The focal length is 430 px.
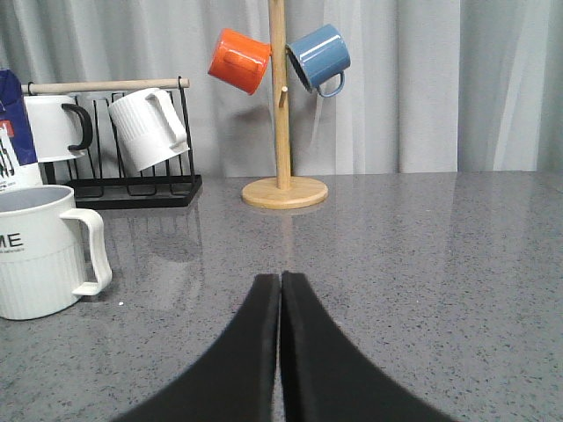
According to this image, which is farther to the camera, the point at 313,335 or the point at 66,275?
the point at 66,275

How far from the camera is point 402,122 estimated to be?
0.739 meters

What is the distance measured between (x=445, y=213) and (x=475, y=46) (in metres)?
0.304

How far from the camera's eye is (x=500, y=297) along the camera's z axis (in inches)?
14.64

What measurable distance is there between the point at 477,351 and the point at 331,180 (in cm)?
45.2

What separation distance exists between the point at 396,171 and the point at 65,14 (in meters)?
0.627

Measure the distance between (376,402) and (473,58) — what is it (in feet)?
2.459

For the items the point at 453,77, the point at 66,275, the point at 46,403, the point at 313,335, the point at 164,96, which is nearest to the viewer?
the point at 313,335

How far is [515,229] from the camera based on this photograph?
1.688ft

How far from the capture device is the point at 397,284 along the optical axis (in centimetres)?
40.1

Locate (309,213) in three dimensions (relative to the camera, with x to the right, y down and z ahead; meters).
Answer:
(0.041, 0.017, 0.587)

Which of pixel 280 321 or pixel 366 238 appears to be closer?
pixel 280 321

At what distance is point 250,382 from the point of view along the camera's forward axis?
2.57 inches

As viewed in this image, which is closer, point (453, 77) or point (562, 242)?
point (562, 242)

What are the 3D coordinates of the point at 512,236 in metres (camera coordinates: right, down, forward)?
(0.265, 0.040, 0.495)

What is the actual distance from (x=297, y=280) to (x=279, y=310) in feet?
0.052

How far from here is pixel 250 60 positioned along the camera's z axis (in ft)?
1.952

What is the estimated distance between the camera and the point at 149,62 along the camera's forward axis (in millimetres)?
746

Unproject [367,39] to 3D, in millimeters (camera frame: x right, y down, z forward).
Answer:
(143, -262, 705)

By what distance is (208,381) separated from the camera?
66mm

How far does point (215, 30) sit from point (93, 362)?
575mm

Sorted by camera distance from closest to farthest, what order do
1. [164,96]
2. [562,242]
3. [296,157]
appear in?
[562,242] → [164,96] → [296,157]

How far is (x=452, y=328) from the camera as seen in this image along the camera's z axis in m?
0.331
